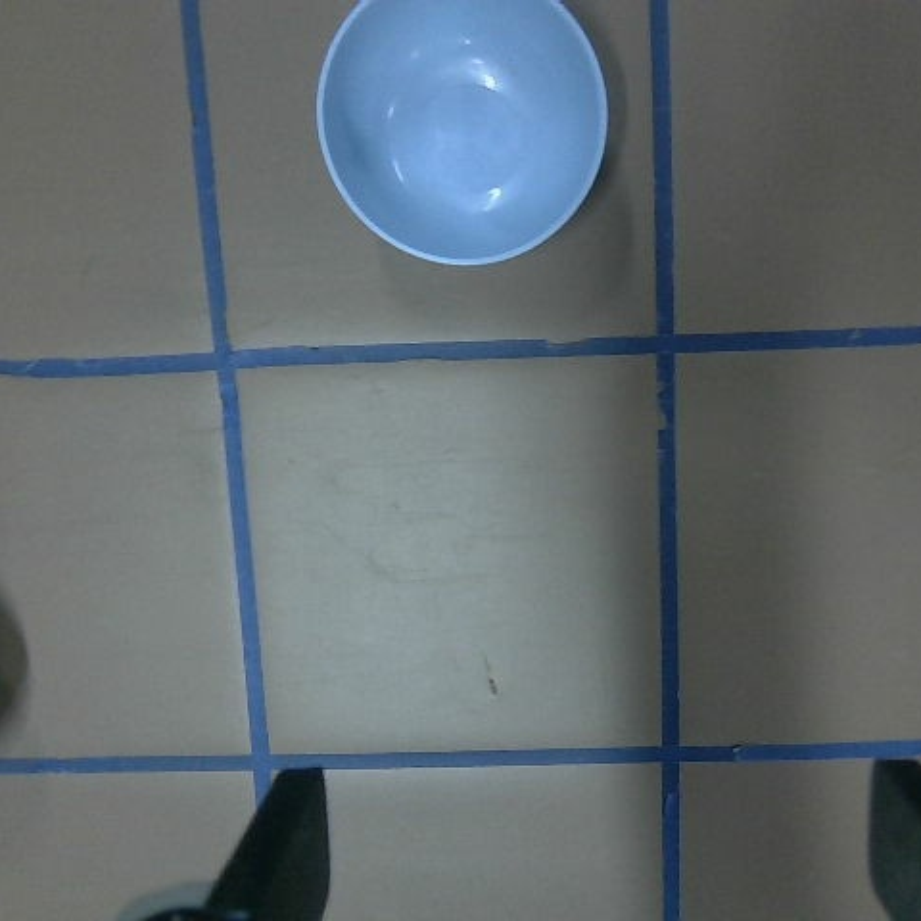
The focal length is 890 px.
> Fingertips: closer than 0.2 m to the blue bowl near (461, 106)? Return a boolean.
False
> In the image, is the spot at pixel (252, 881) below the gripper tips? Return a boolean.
True
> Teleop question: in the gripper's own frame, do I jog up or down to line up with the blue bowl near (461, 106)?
Up
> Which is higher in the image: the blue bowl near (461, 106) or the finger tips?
The blue bowl near (461, 106)
